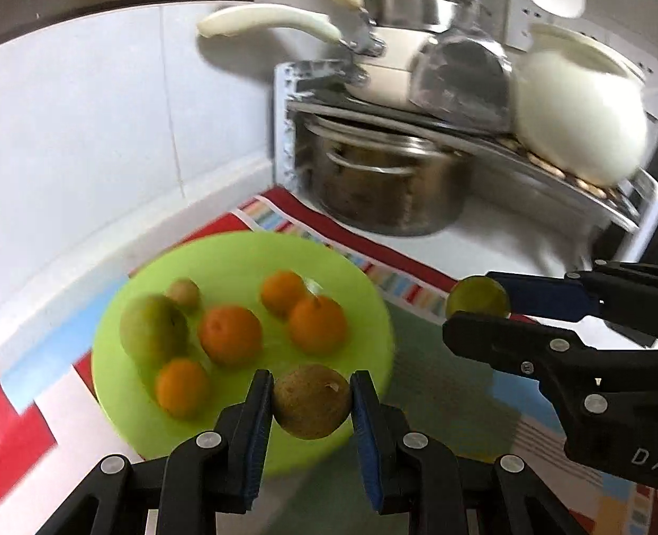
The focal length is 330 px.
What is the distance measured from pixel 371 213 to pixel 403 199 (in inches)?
1.45

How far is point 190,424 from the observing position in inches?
6.51

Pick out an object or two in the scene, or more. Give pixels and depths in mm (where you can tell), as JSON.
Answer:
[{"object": "patterned mat", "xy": [0, 446]}, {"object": "green plate", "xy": [236, 260], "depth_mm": 282}, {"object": "steel pot", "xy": [384, 192], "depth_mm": 315}]

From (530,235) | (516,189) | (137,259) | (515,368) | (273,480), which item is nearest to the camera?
(515,368)

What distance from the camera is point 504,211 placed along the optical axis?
43.8 cm

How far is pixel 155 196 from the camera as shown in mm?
274

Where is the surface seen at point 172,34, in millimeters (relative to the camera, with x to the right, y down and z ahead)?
(-131, -210, 206)

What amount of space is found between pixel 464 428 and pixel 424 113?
0.27 meters

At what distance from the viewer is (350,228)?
358mm

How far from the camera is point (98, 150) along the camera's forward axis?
202 mm

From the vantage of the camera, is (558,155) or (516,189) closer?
(558,155)

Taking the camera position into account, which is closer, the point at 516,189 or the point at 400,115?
the point at 400,115

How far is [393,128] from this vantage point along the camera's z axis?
0.914 feet

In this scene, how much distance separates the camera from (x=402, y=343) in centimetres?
23.8

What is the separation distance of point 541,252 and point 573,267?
0.05m

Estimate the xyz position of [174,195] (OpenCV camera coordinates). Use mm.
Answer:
(-152, -75, 293)

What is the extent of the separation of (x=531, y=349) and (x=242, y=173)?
33.7cm

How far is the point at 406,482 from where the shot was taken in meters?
0.07
